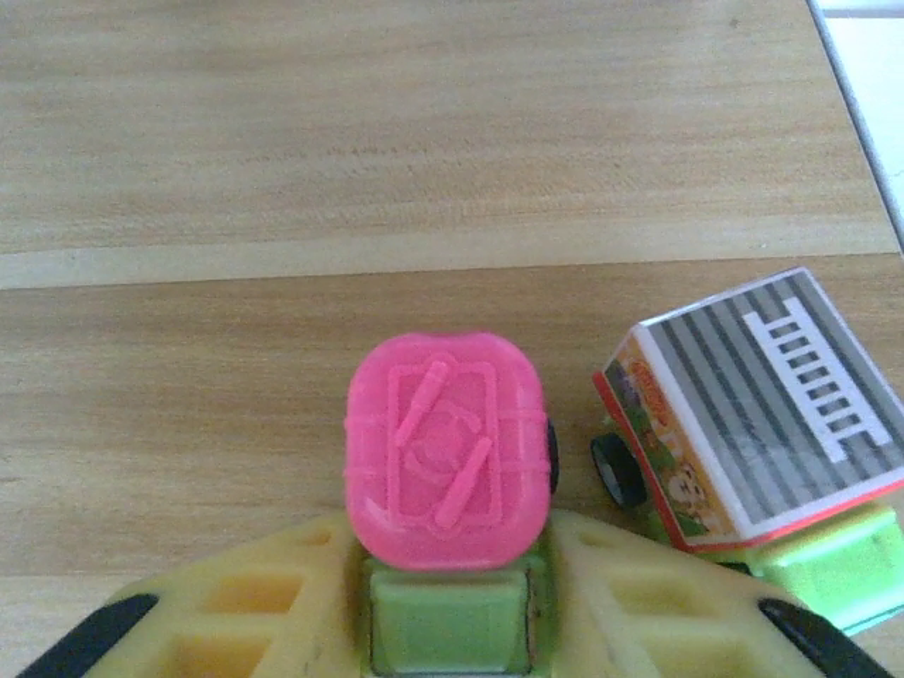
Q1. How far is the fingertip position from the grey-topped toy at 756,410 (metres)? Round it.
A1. The gap is 0.05m.

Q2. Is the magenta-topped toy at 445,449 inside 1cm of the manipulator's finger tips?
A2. No.

